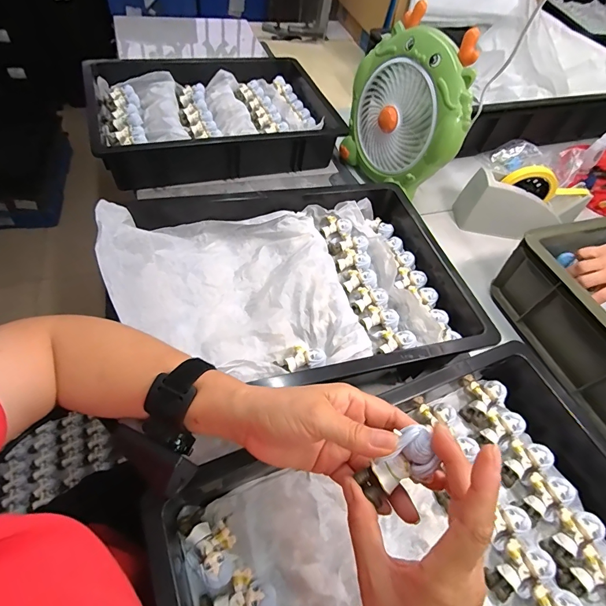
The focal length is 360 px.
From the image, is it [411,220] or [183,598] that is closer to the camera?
[183,598]

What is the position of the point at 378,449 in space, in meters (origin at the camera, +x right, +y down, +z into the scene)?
(0.049, 0.096, 0.240)

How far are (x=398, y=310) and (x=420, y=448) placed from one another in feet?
0.905

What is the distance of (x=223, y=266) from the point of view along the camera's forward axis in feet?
1.645

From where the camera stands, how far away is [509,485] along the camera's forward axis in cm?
40.0

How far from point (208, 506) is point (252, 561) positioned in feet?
0.203

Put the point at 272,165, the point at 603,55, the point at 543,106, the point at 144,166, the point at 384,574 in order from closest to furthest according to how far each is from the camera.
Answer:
the point at 384,574, the point at 144,166, the point at 272,165, the point at 543,106, the point at 603,55

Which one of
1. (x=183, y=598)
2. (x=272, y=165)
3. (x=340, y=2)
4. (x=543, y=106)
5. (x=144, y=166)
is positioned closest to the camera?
(x=183, y=598)

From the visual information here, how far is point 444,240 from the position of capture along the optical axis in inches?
26.23

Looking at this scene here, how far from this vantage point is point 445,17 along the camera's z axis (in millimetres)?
926

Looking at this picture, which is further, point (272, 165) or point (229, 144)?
point (272, 165)

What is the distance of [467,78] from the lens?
513mm

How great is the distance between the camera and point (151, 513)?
28.0 cm

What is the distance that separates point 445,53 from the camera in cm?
51.6

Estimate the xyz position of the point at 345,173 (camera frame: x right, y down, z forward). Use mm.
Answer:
(88, -271, 751)

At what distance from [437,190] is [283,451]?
64.2cm

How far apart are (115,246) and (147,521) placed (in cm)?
29.9

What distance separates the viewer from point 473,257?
0.649m

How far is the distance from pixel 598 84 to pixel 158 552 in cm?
126.4

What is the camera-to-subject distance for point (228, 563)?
314 millimetres

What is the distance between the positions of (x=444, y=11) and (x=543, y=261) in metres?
0.798

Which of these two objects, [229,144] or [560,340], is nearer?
[560,340]

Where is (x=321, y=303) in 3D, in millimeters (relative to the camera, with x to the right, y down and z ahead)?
(24, 1, 472)
